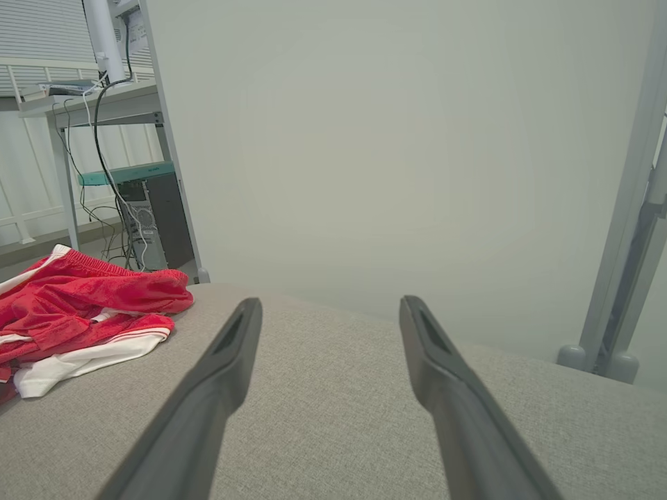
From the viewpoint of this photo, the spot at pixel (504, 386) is 12.4 in away.
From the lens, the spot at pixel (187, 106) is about 34.3 in away.
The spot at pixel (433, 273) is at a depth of 26.6 in.
